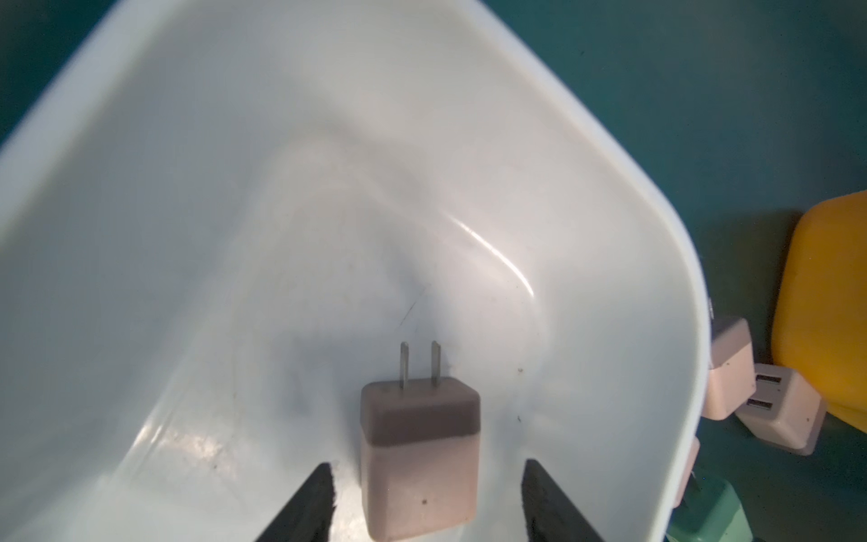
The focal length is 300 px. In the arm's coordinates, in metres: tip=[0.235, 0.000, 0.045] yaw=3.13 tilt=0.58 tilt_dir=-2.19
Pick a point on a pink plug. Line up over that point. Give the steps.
Pink plug: pixel (420, 450)
Spot straight below the gripper: (427, 456)
Offset right in the image ≈ -0.002 m
Offset up in the image ≈ 0.002 m
Image right, in the arm's axes = (cos(yaw), sin(yaw)) = (cos(3.13), sin(3.13)) = (-1.000, 0.012)
Image up, in the arm's axes = (-sin(yaw), cos(yaw)) = (-0.012, -1.000)
Move = offset right × image right + offset up × image up = -0.002 × (-1.000, 0.012) + 0.002 × (-0.012, -1.000) = (0.002, -0.002) m
Goal = tip + move = (0.235, 0.000) + (0.002, -0.002) = (0.237, -0.002) m
Length of the move = √(0.002² + (-0.002)²) = 0.003 m
Already lined up (within 0.02 m)? 0.003 < 0.02, so yes
